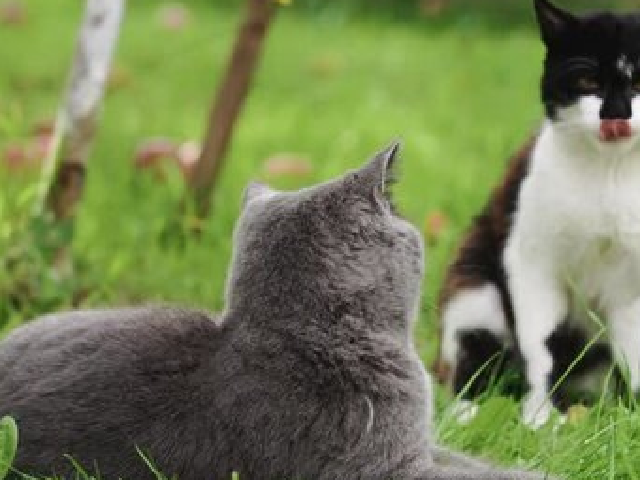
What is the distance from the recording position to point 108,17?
3819 mm

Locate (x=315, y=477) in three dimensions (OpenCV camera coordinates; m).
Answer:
(-0.01, 0.44, 2.56)

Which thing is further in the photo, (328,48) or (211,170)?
(328,48)

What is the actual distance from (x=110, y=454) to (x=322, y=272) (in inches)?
20.9

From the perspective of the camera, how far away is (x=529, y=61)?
7.62m

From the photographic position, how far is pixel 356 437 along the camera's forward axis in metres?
2.59

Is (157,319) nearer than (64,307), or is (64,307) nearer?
(157,319)

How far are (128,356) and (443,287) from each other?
1206mm

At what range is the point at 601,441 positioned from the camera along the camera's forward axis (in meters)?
2.77

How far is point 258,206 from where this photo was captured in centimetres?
280

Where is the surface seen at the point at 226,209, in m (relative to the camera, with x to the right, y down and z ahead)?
(-0.32, -0.10, 4.77)

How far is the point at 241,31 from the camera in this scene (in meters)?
4.39

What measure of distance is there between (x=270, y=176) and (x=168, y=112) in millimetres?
1681

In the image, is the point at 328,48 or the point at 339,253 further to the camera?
the point at 328,48

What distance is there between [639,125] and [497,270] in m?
0.60

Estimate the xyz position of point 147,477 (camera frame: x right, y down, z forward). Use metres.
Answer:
(-0.32, 0.45, 2.59)

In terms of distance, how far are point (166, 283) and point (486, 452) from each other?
1.46 metres

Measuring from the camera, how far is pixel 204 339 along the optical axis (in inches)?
107

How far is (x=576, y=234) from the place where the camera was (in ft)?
10.5

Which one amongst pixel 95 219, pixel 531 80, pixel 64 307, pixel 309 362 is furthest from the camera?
pixel 531 80

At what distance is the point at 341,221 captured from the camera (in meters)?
2.69

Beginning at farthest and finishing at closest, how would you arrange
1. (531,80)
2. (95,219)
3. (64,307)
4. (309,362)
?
(531,80)
(95,219)
(64,307)
(309,362)

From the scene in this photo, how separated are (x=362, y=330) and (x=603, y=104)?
0.84 metres
